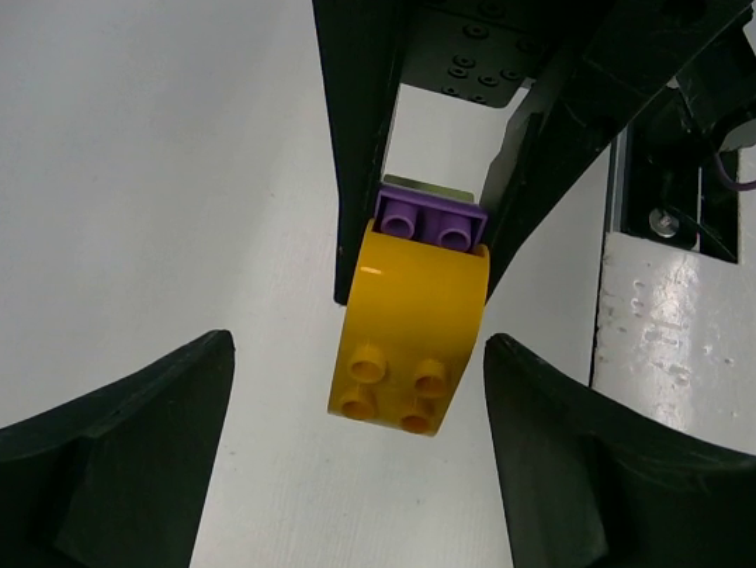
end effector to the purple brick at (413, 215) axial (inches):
1.1
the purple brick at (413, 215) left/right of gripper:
right
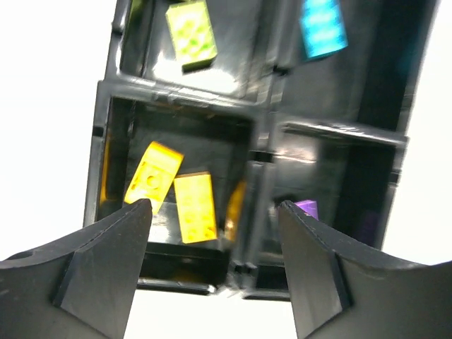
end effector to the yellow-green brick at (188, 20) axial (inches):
6.7
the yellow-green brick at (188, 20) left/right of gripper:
left
